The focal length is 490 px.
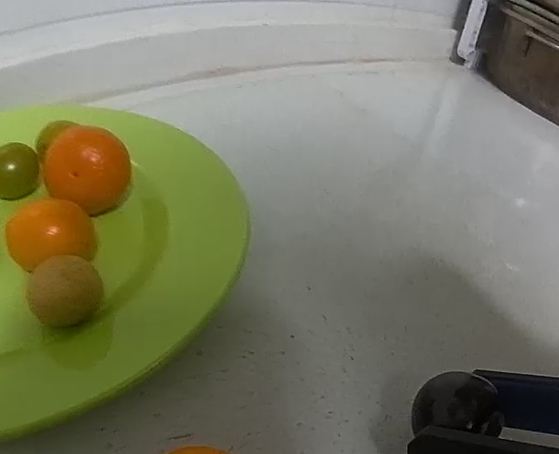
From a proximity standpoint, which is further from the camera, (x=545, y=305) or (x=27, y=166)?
(x=545, y=305)

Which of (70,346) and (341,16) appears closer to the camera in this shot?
(70,346)

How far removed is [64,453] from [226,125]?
0.235 metres

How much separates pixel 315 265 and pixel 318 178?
0.077 metres

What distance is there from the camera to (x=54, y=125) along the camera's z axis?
0.743ft

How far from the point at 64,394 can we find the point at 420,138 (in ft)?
1.029

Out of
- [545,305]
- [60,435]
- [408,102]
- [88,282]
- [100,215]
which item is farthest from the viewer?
[408,102]

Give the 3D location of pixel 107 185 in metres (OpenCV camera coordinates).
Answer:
(-0.072, -0.020, 0.200)

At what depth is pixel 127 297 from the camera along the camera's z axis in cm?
17.1

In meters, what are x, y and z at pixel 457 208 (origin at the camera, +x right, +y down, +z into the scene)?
(0.109, -0.016, 0.288)

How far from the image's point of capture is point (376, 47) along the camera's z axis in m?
0.501

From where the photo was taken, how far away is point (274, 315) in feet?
0.621

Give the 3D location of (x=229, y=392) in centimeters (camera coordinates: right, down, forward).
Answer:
(-1.7, 5.5, 15.7)

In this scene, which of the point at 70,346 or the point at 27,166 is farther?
the point at 27,166

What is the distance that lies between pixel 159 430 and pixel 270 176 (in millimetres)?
164

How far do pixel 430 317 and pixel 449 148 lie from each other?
0.640ft

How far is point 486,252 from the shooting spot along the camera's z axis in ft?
0.845

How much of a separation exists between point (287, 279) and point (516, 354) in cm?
11.0

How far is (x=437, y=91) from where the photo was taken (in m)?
0.476

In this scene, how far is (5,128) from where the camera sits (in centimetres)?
25.0

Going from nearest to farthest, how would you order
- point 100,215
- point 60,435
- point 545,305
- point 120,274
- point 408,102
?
1. point 60,435
2. point 120,274
3. point 100,215
4. point 545,305
5. point 408,102

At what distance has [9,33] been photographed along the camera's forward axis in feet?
0.887

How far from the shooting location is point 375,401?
16.5 centimetres
